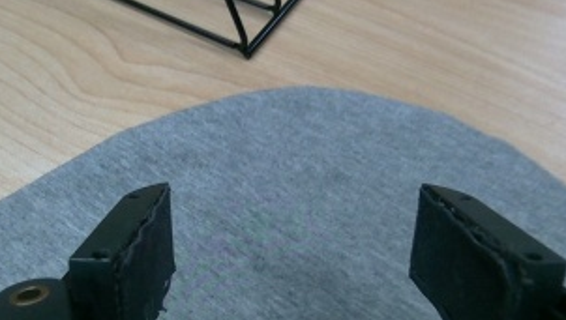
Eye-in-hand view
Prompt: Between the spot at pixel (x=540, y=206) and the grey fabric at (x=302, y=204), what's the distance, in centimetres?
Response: 8.8 cm

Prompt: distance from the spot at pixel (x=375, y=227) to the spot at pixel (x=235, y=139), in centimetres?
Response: 6.3 cm

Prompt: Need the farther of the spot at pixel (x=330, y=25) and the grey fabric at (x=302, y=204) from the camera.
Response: the spot at pixel (x=330, y=25)

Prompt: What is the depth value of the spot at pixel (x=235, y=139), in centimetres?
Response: 16.2 cm

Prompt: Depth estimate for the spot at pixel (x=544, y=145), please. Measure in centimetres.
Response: 18.3 cm

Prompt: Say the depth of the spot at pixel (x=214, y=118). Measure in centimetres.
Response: 16.5 cm

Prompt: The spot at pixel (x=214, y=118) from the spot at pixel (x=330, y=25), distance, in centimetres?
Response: 8.9 cm

